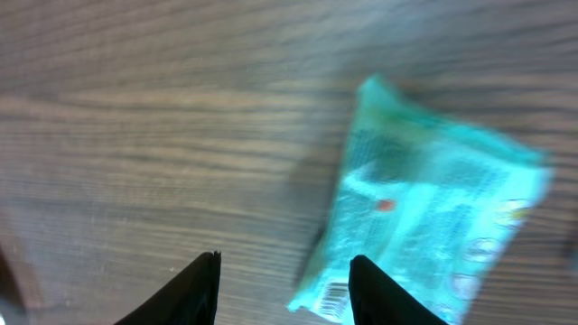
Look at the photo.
[request] which one closer to camera, point (450, 44) or point (190, 247)?
[reply] point (450, 44)
